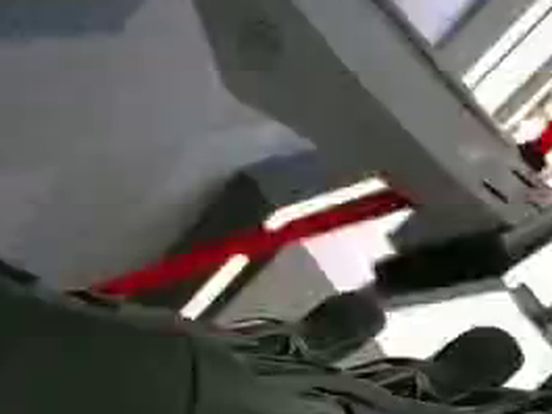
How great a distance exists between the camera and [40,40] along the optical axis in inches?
83.57

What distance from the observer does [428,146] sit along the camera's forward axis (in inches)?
51.86

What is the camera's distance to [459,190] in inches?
50.69

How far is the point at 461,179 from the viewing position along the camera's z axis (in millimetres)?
1291

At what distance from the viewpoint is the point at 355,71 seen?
4.455 ft

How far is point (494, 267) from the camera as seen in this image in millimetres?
1177

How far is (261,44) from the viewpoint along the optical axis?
1.449 metres
